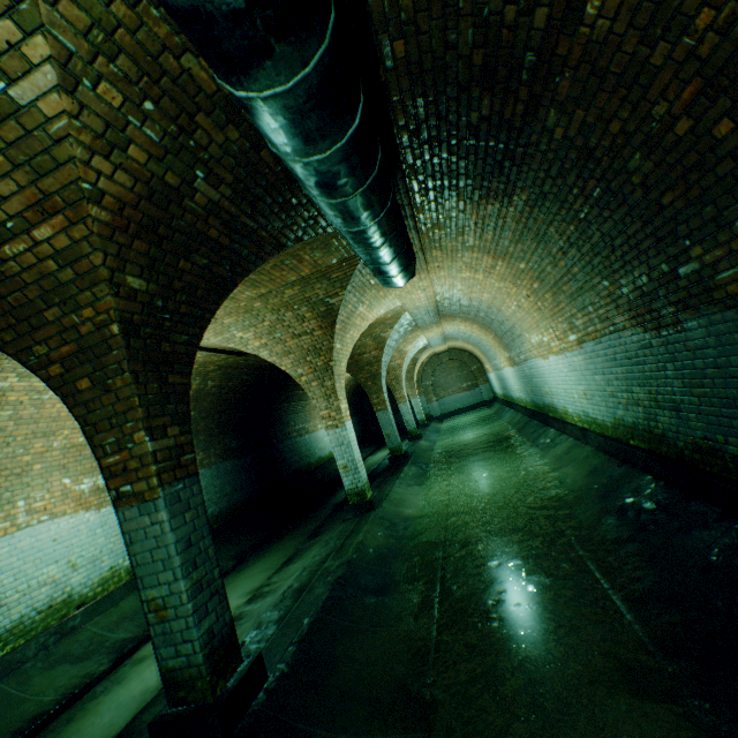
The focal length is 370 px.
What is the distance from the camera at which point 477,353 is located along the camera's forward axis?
22.6 metres

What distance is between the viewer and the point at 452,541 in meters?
5.98

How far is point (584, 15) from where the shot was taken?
86.4 inches

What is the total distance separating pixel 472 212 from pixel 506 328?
21.0ft

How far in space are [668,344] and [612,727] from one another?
323 cm

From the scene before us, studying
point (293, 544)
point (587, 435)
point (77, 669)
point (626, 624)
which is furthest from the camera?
point (293, 544)

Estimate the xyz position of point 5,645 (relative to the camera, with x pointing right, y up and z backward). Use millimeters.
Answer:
(-5419, -4113, -5496)

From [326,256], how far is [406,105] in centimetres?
270

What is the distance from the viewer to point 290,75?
159 cm

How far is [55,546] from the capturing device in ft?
21.4

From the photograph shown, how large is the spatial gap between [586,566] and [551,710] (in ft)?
5.93

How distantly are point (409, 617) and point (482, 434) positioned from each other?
40.8ft

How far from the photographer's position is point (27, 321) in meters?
2.80

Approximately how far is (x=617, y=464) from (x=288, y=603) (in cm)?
514

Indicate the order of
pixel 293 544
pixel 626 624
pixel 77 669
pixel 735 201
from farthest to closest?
pixel 293 544, pixel 77 669, pixel 626 624, pixel 735 201

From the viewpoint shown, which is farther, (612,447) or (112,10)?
(612,447)

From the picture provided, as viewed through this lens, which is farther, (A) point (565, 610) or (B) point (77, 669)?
(B) point (77, 669)

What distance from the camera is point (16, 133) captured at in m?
2.07

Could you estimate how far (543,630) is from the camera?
11.2 feet

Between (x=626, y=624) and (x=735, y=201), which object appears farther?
(x=626, y=624)

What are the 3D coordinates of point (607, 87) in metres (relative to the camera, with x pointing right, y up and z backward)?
(1.63, 1.93, -2.53)

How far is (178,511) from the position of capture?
303cm

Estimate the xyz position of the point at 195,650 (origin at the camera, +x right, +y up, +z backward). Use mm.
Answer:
(-1330, -2161, -2828)
